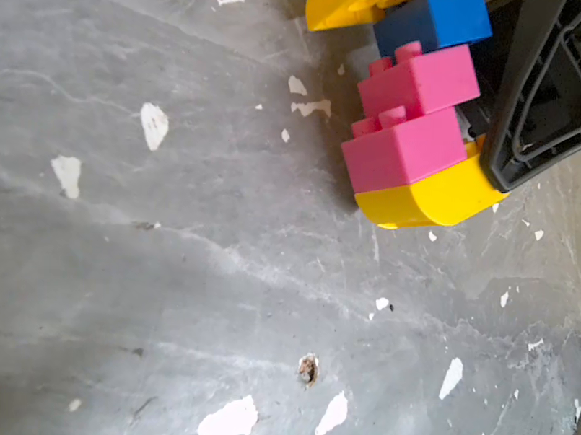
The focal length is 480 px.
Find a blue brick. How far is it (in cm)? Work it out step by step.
Pixel: (435, 19)
Opposite edges: (373, 33), (486, 9)
Size in pixels = √((486 − 373)² + (33 − 9)²) = 116 px
Real size ≈ 4.4 cm
Distance = focal length × real size / size in pixels = 480 × 4.4 / 116 = 18.2 cm
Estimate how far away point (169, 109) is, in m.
0.149
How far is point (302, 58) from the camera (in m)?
0.194
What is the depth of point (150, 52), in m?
0.147
